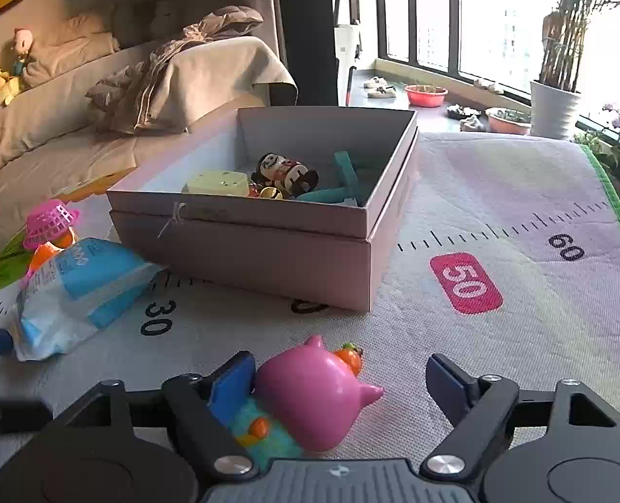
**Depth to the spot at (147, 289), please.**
24.6 centimeters

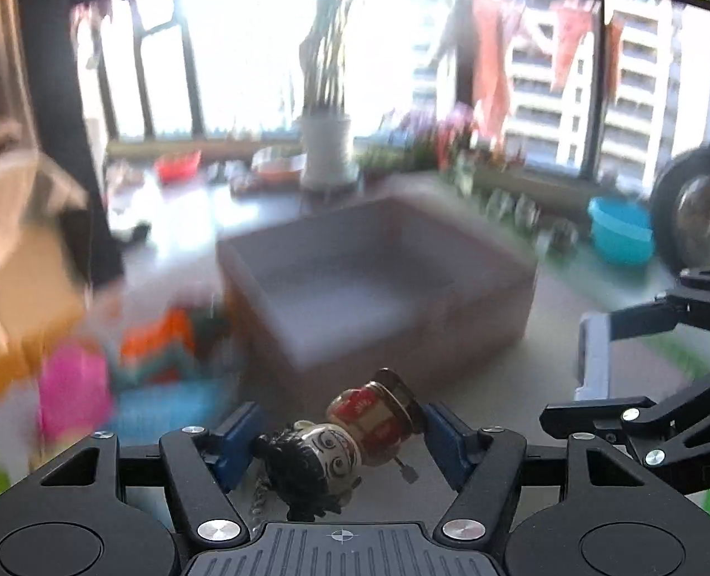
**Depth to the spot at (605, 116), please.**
160.4 centimeters

